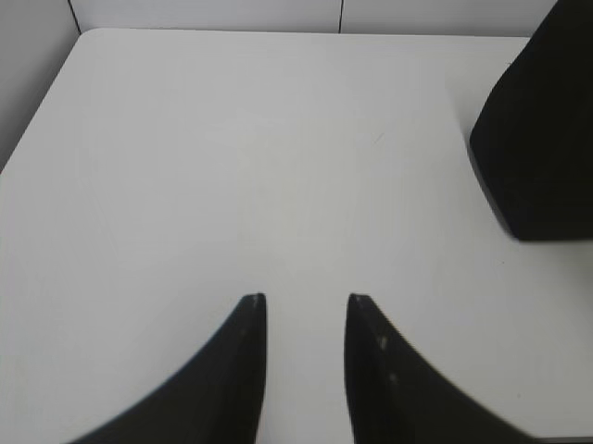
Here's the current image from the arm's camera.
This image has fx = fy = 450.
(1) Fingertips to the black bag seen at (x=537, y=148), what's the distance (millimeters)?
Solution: 324 millimetres
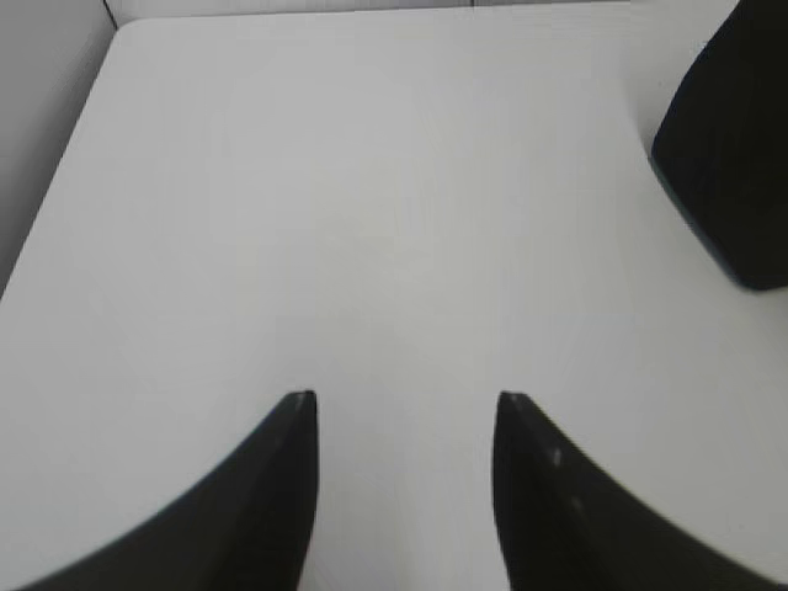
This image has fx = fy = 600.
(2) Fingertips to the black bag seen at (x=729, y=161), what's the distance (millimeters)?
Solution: 332 millimetres
